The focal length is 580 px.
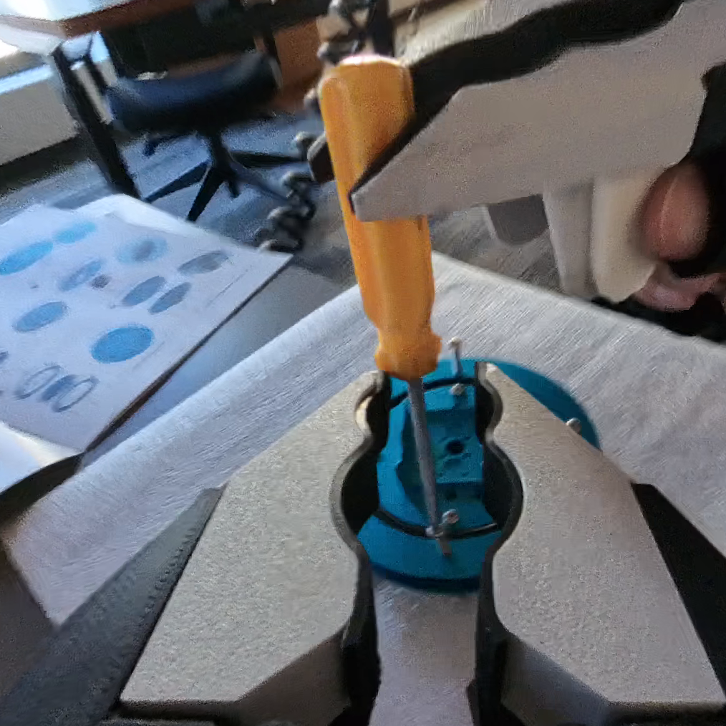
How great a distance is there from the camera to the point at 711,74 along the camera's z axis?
9.9cm

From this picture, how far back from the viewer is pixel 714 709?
54mm

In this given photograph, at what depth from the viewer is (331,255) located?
6.347 ft

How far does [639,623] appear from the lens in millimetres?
65

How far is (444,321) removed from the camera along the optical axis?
357mm

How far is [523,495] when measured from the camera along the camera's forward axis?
88 mm

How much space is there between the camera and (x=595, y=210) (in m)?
0.124

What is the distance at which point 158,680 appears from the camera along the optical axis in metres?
0.066

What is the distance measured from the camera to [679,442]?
246mm
